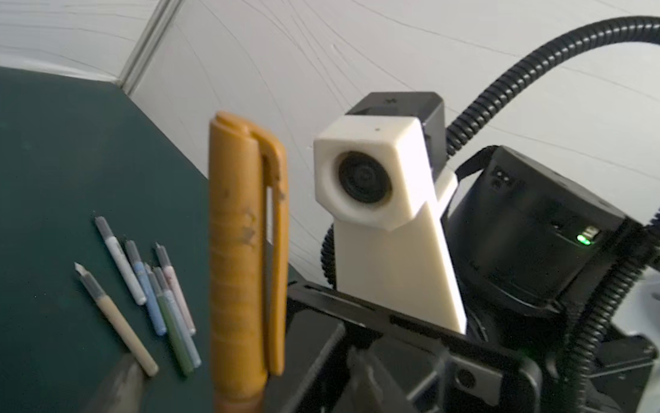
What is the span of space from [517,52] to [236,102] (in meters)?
0.45

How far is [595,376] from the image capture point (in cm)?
25.2

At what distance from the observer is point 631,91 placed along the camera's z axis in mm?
607

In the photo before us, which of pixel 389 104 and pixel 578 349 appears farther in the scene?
pixel 578 349

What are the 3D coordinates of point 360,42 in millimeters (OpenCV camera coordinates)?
(47, -257, 666)

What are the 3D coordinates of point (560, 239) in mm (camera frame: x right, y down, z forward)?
(97, 11, 205)

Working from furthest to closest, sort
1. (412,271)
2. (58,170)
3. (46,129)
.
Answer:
(46,129), (58,170), (412,271)

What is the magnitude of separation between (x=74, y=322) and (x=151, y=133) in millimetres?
422

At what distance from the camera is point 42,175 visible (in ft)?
1.34

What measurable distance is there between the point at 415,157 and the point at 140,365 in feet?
1.07

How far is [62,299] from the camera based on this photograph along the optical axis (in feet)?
1.08

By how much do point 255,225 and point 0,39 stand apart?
0.66m

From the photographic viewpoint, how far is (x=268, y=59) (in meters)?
0.70

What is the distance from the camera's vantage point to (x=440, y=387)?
146 mm

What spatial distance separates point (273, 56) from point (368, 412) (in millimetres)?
683

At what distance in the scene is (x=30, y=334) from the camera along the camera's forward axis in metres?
0.29

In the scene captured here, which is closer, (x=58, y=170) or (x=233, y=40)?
(x=58, y=170)

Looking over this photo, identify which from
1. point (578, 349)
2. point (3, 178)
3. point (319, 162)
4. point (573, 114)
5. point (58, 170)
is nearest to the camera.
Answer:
point (319, 162)

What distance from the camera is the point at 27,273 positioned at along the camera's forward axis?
1.054ft

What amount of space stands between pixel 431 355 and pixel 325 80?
0.59 metres

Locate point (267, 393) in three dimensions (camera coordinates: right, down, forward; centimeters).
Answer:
(-2.1, 5.4, 13.3)

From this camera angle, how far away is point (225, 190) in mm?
71

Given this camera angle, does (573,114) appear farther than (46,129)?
Yes
